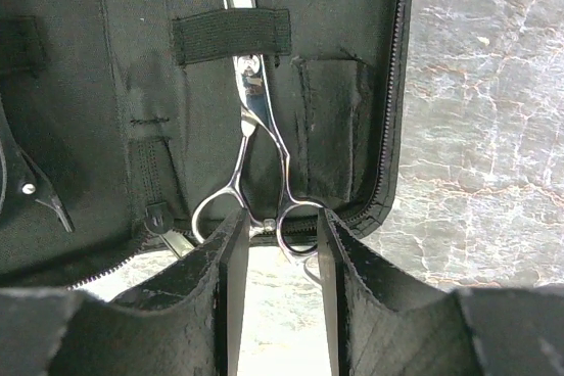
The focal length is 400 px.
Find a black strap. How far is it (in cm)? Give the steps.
Pixel: (217, 34)
Opposite edges: (173, 40), (290, 28)
Span in the image = √((290 - 173)² + (40 - 28)²) = 118 px
True span ≈ 4.4 cm
Distance from the camera = focal length × true span / span in the image = 400 × 4.4 / 118 = 14.9 cm
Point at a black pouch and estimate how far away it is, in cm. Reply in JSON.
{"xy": [124, 114], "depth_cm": 15.5}
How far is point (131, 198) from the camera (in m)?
0.163
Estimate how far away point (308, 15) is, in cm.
14.7
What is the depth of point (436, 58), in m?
0.153
